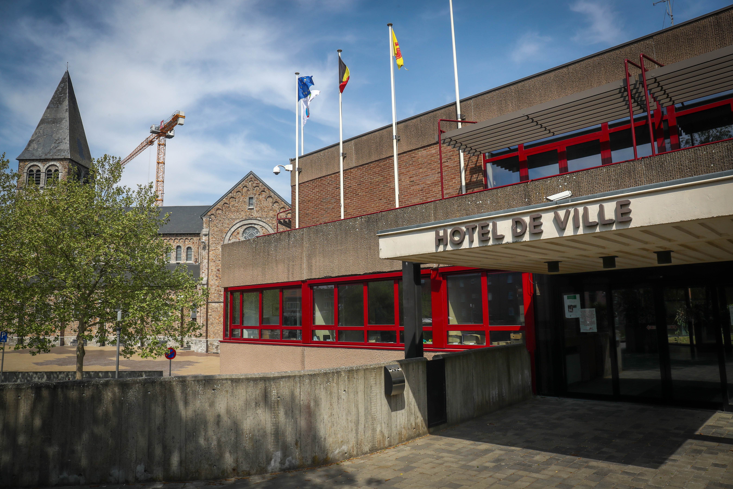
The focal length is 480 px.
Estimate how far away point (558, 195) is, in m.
5.76
